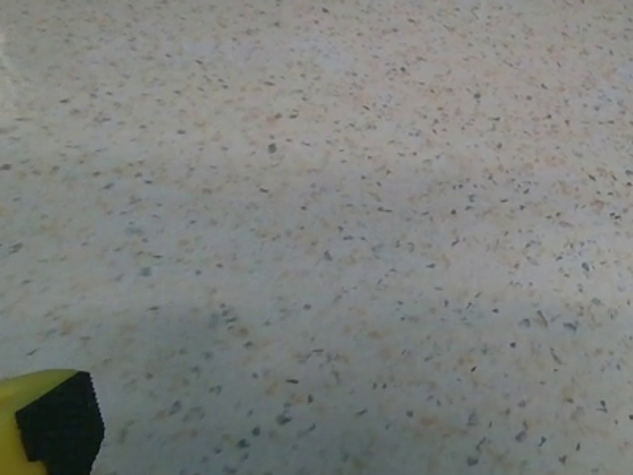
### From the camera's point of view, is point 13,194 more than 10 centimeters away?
yes

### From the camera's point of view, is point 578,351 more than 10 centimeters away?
yes

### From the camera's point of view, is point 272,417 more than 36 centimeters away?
no

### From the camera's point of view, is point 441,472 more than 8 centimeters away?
yes

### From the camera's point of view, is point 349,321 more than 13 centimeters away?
yes

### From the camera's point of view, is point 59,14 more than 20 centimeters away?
yes

